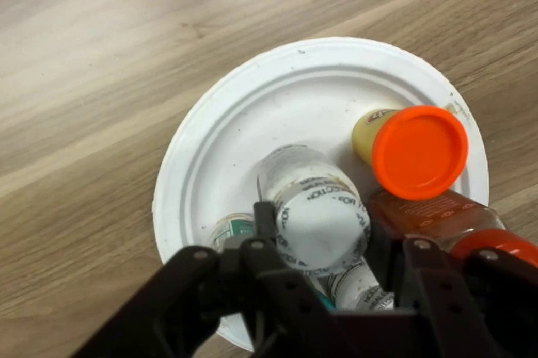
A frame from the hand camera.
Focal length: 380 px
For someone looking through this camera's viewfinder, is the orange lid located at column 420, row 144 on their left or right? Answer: right
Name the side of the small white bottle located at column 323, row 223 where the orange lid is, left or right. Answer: right
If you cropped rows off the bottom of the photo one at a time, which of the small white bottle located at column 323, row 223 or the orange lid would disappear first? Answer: the small white bottle
